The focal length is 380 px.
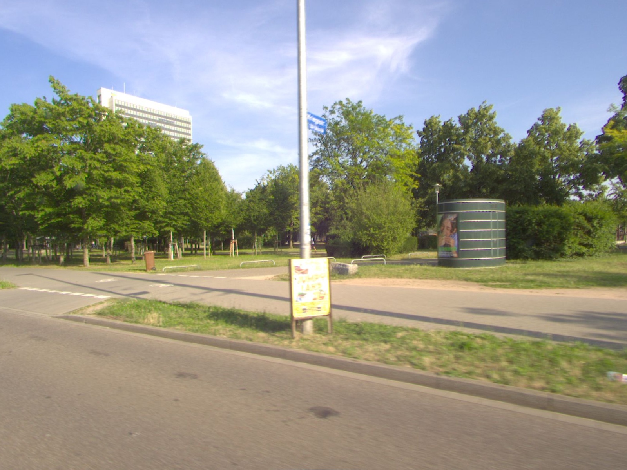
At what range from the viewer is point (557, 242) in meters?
20.1

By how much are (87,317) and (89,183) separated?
16043mm

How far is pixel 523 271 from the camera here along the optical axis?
13.4 m

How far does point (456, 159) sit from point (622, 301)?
38737 millimetres

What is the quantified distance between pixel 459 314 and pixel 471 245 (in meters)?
9.06

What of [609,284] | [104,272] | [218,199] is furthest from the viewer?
[218,199]

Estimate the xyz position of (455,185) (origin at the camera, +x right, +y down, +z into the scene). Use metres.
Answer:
(14.30, -4.77, 38.51)

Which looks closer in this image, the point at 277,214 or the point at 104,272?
the point at 104,272

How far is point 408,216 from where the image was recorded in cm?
2547

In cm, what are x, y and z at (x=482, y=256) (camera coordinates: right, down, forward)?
(681, 84, 1538)

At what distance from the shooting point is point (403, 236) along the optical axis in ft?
81.9

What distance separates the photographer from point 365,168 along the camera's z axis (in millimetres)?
34165

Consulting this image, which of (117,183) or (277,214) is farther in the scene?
(277,214)

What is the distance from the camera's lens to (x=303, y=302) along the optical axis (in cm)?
582

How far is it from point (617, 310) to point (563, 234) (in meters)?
13.1

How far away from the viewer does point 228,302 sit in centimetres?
903

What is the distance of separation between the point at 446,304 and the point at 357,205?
61.2ft

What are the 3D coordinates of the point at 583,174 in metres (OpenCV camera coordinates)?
(22.67, -4.91, 32.19)

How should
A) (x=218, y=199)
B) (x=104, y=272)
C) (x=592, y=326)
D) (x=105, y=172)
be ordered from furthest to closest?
(x=218, y=199)
(x=105, y=172)
(x=104, y=272)
(x=592, y=326)

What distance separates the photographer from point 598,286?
9.87 m

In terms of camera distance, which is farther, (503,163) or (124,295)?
(503,163)

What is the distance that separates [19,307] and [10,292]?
3.75 meters

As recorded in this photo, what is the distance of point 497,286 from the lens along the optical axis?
10413 millimetres
